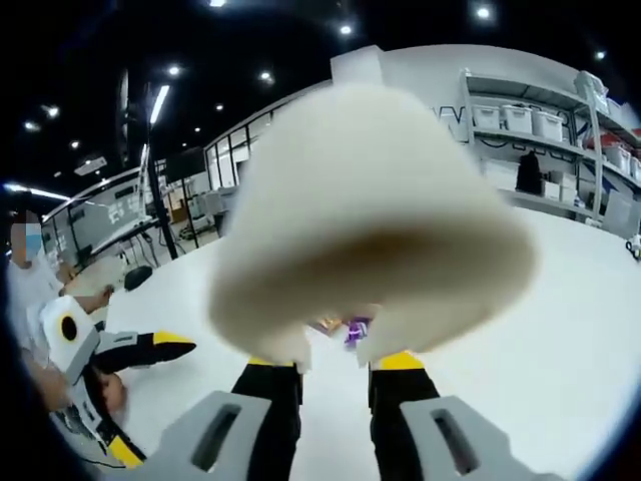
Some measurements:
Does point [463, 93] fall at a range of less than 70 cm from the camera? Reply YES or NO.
NO.

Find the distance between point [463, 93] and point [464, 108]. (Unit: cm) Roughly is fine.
approx 21 cm

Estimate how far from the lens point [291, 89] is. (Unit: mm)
3075 mm, roughly.

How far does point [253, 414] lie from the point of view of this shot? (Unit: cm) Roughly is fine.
About 5 cm from the camera.

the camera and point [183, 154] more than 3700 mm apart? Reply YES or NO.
NO.

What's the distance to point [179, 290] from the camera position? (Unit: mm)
I'd say 333 mm.

